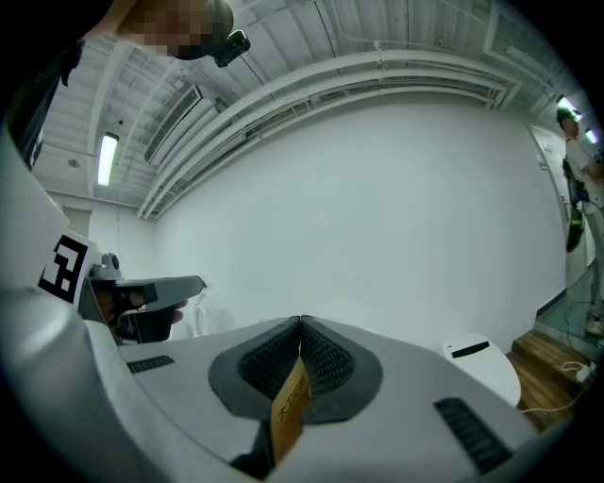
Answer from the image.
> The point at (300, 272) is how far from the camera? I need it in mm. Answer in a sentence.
In camera coordinates, the point at (300, 272) has a depth of 1093 mm.
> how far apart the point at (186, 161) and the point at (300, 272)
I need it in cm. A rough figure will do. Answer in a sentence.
The straight-line distance between the point at (186, 161) and the point at (300, 272) is 202 cm.
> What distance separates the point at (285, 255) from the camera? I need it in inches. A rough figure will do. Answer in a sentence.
The point at (285, 255) is at a depth of 46 in.
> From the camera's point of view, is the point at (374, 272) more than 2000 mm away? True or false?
false
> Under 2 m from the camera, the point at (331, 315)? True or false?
true
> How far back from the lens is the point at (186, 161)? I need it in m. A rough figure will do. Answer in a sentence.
The depth of the point at (186, 161) is 1.42 m.
